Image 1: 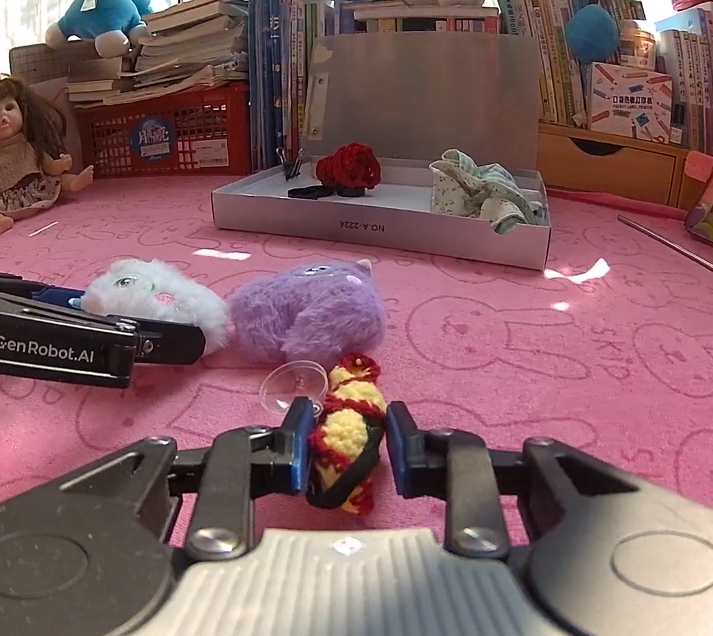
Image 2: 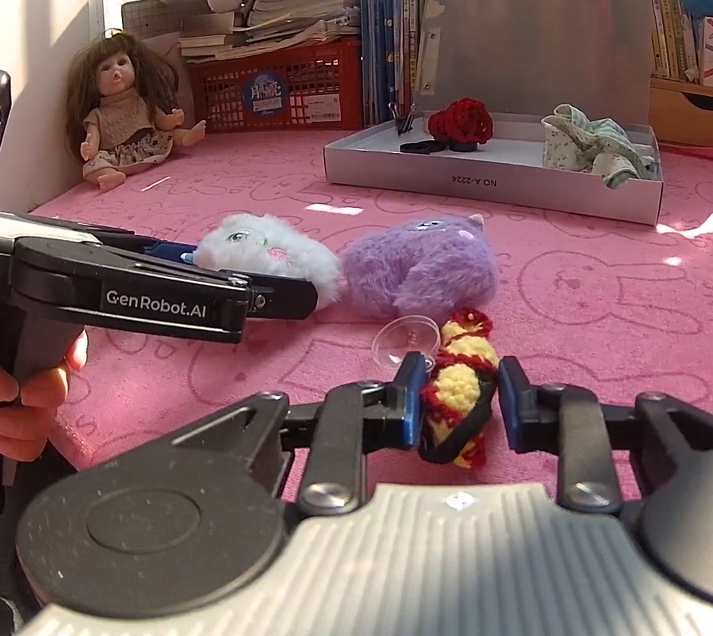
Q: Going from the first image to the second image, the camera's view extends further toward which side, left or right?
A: left
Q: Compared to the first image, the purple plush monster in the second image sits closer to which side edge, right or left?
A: right
